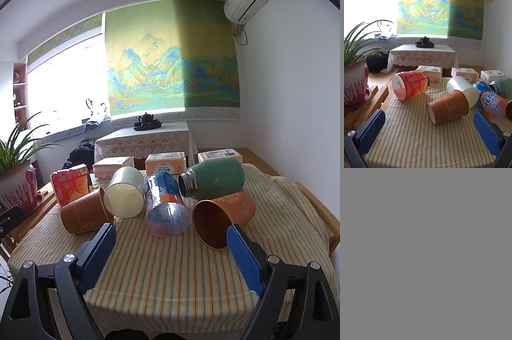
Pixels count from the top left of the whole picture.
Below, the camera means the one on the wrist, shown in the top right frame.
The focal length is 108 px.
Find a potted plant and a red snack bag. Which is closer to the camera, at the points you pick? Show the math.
Potted plant: at (347, 85), depth ≈ 23.6 cm
Red snack bag: at (409, 85), depth ≈ 29.0 cm
Compare the depths: 23.6 < 29.0
Closer: potted plant
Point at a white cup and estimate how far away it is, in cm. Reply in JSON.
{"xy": [462, 90], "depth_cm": 27.2}
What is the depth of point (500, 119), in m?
0.25
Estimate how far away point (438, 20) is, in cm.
155.8
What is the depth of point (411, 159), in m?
0.16
